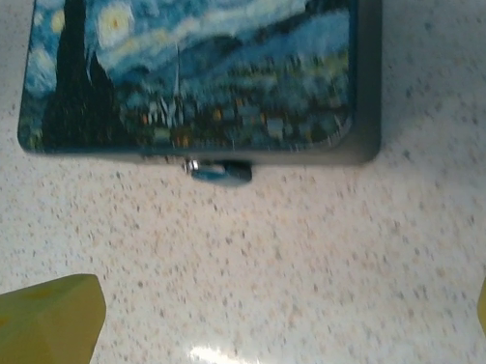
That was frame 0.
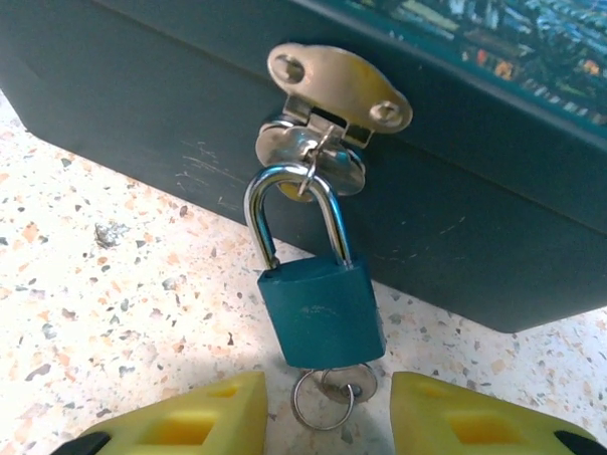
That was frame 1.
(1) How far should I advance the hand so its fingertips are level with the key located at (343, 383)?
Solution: 1.0 cm
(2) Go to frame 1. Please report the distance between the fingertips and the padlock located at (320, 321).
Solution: 2.0 cm
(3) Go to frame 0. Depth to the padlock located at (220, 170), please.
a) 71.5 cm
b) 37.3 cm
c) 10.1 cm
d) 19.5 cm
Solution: d
